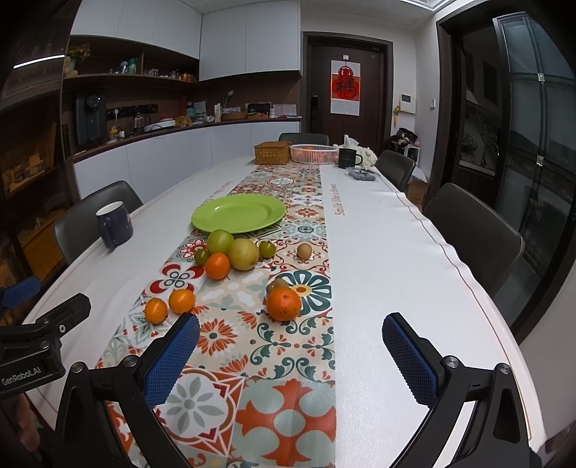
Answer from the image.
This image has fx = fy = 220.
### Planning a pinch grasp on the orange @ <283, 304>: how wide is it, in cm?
4.2 cm.

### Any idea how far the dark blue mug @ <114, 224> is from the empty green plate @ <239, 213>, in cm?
30.9 cm.

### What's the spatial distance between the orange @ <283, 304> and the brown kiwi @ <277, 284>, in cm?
4.2 cm.

